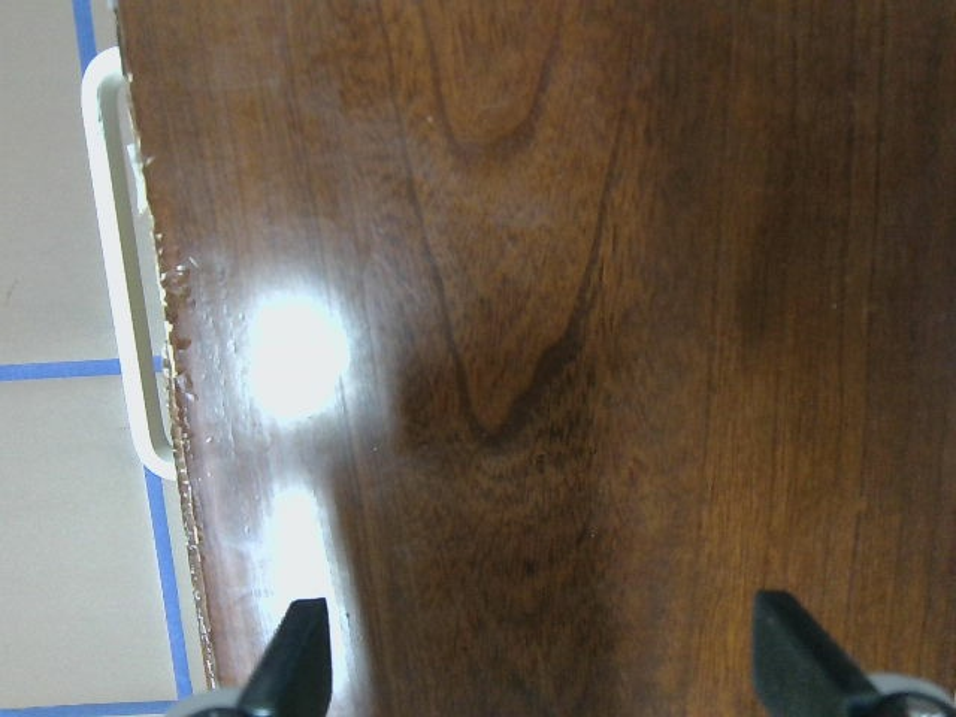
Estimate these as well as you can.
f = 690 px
How far back from the lens is the curved cream handle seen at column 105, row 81? Don't use digits. -> Two hundred fifty-six millimetres
In this picture, the curved cream handle is left of the gripper or right? -> Left
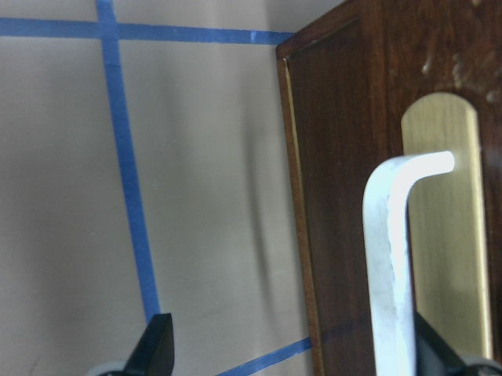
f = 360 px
How far back from the lens is the brass-coloured plate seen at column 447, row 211? Don't use digits. -> One hundred forty-nine millimetres
In this picture, the brass-coloured plate is left of the gripper or right? -> Right
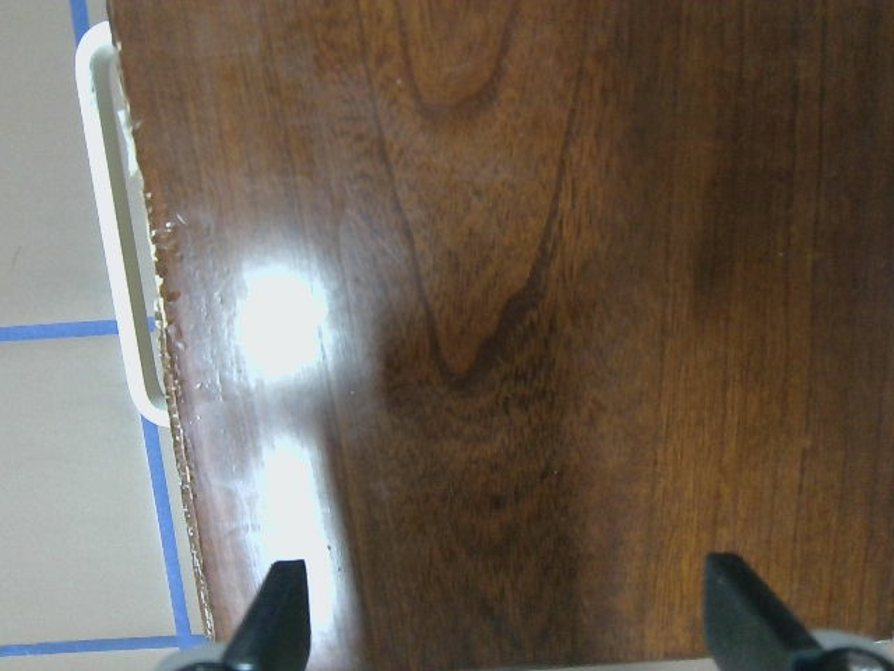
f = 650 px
How far back from the lens is the curved cream handle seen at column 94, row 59? Don't use digits. -> Two hundred fifty-five millimetres
In this picture, the curved cream handle is left of the gripper or right? -> Left
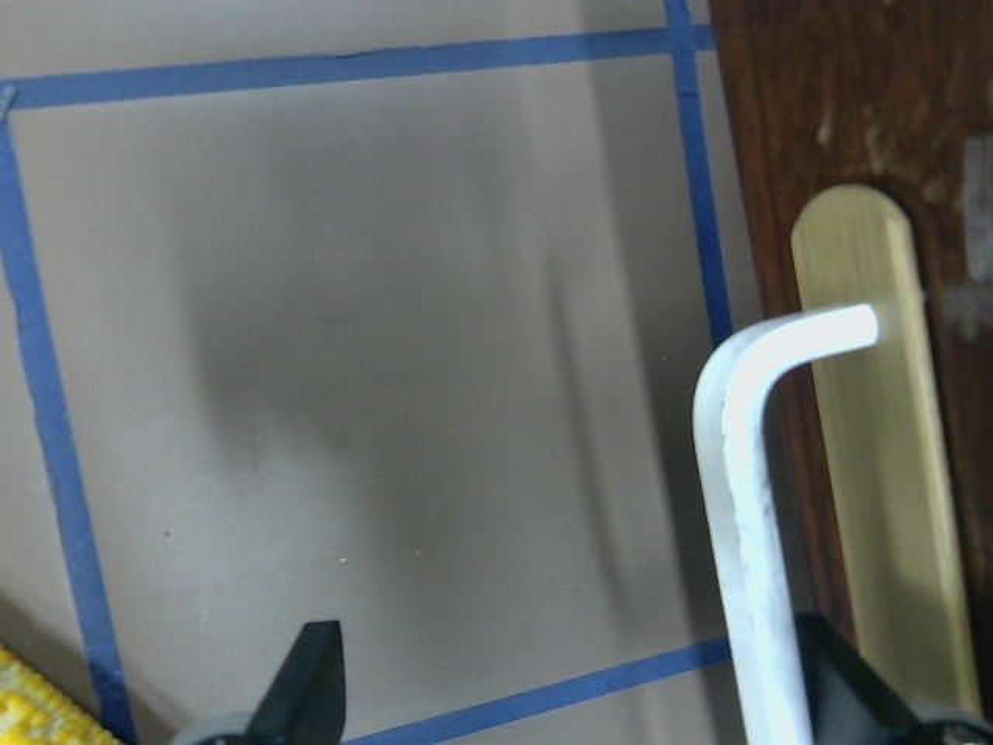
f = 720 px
How far back from the lens is the small yellow bumpy corn cob? Don't use digits. -> Two hundred twenty-five millimetres
In this picture, the small yellow bumpy corn cob is left of the gripper or right? -> Left
